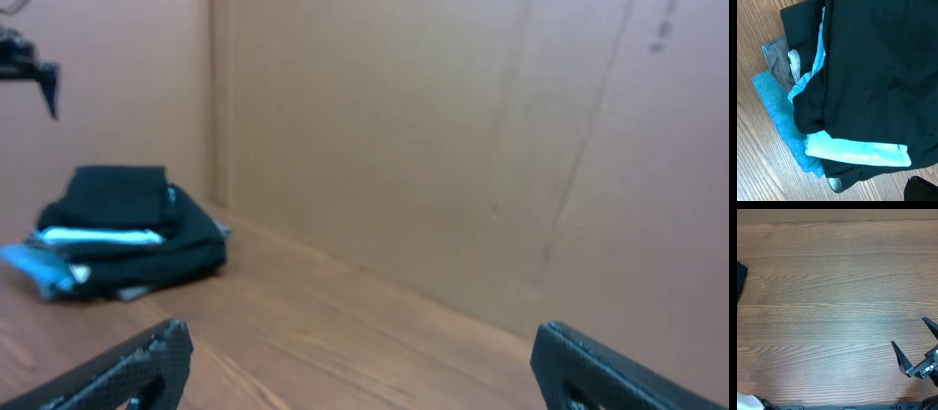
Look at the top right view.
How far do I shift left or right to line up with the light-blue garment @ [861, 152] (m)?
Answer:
Right 0.070 m
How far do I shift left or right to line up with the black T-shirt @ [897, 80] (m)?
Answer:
Right 0.106 m
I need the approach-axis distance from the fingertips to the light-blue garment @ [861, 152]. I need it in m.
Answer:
~0.158 m
